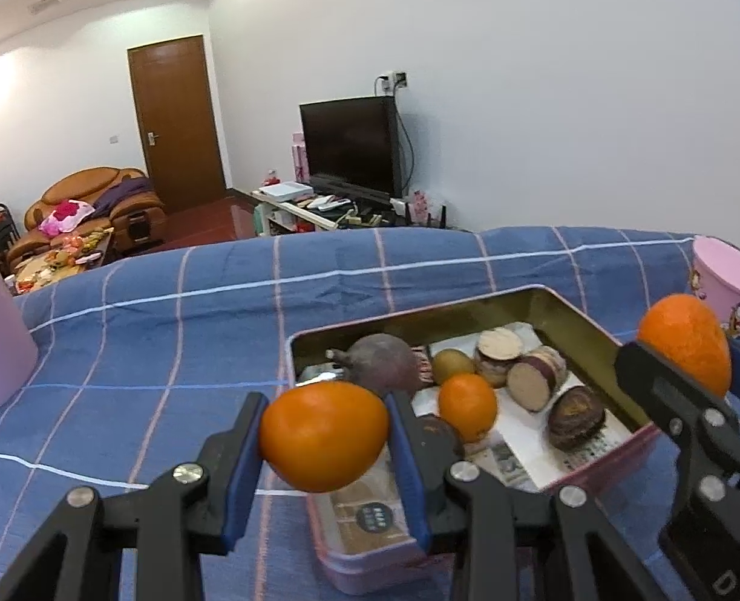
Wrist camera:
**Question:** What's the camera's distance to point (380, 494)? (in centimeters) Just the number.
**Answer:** 17.7

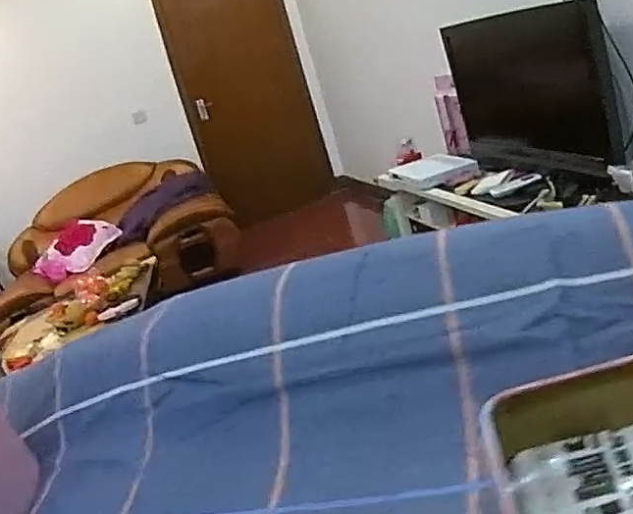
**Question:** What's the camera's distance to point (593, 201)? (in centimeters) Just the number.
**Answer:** 135.3

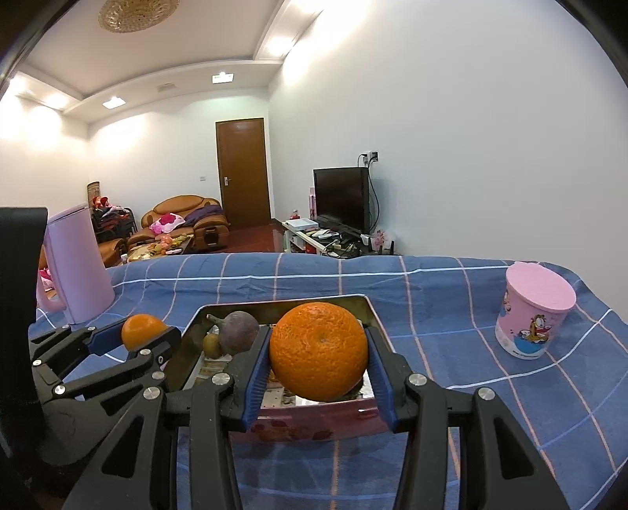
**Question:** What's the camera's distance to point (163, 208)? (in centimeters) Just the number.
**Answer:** 324.6

